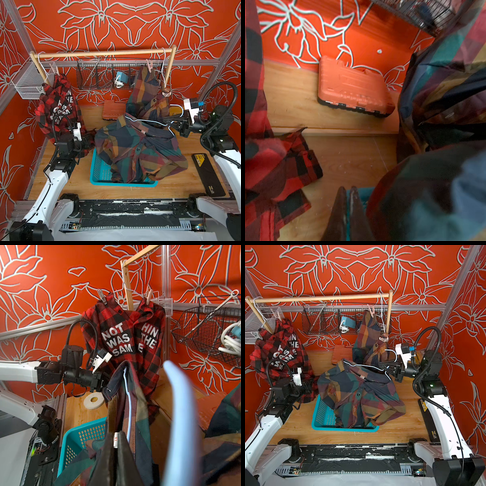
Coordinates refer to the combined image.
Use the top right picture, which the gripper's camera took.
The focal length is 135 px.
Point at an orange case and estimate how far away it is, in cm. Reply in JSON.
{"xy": [352, 88], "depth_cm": 44.0}
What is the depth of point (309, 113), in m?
0.383
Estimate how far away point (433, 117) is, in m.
0.341
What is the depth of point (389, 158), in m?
0.404
